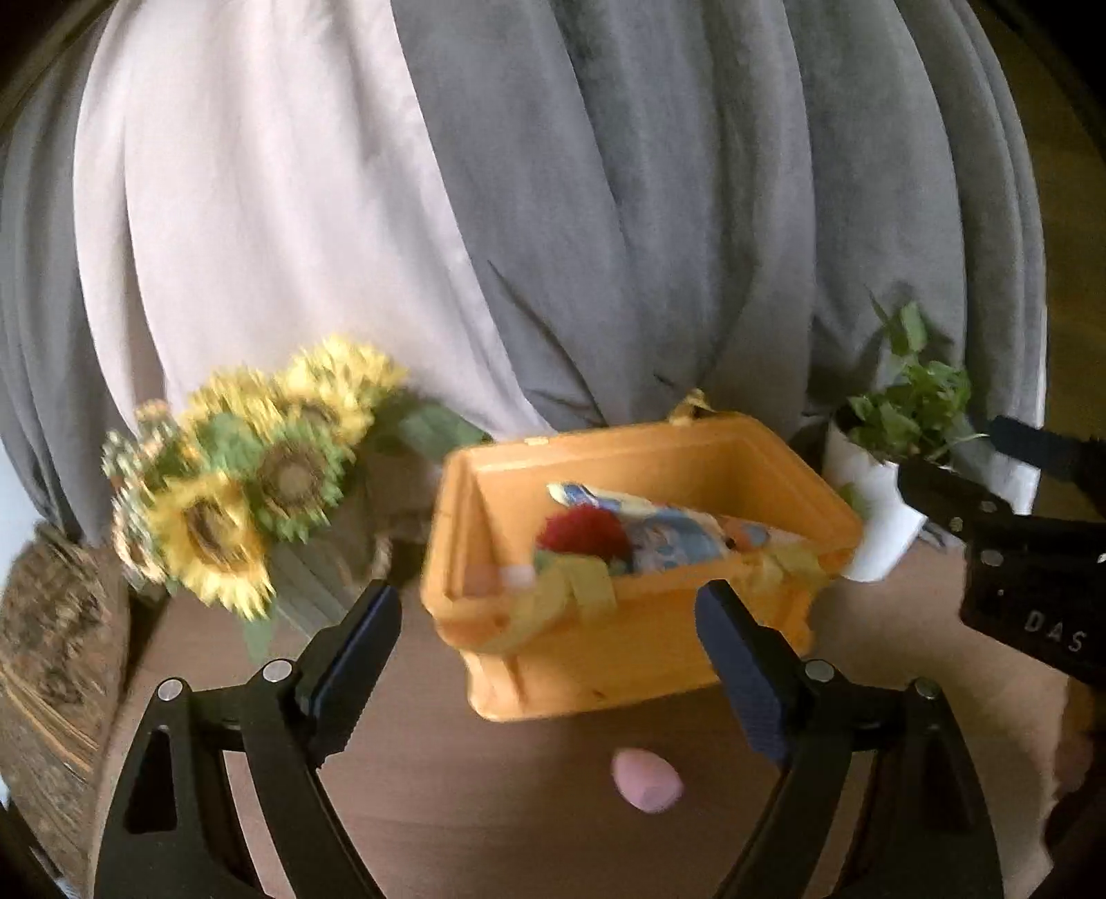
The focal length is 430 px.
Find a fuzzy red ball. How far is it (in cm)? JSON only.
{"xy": [584, 531], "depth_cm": 31.1}
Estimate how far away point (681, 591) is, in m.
0.22
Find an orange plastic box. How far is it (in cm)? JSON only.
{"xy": [642, 623], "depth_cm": 24.7}
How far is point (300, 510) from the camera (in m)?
0.21
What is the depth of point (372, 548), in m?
0.33
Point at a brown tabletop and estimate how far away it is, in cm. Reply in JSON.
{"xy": [484, 817], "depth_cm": 22.0}
